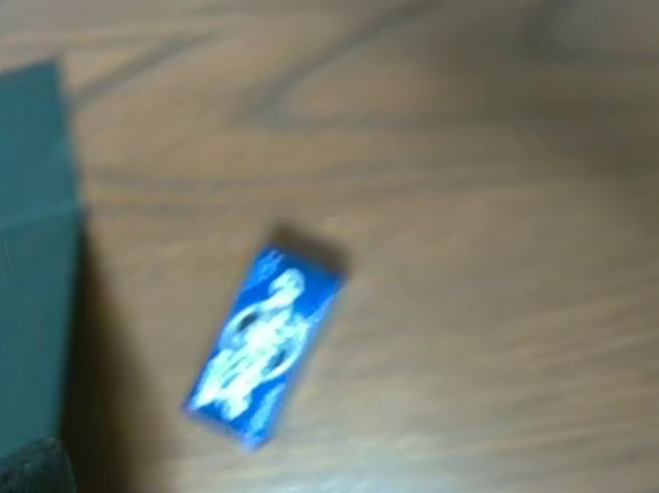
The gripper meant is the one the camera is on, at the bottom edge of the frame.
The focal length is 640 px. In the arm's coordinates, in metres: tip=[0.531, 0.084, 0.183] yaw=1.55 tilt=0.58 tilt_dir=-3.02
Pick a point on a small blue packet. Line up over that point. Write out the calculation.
Small blue packet: pixel (237, 395)
Where the gripper would land: (418, 395)
Offset right in the image ≈ -0.075 m
Offset up in the image ≈ 0.000 m
Image right, in the arm's axes = (cos(yaw), sin(yaw)) = (cos(1.55), sin(1.55)) = (0.021, 1.000)
Image up, in the arm's axes = (-sin(yaw), cos(yaw)) = (-1.000, 0.021)
Move = offset right × image right + offset up × image up = -0.075 × (0.021, 1.000) + 0.000 × (-1.000, 0.021) = (-0.002, -0.075) m
New position = tip + move = (0.531, 0.084) + (-0.002, -0.075) = (0.529, 0.009) m
Distance to move = √((-0.002)² + (-0.075)²) = 0.075 m
Already lined up (within 0.02 m)? 0.075 ≥ 0.02, so no
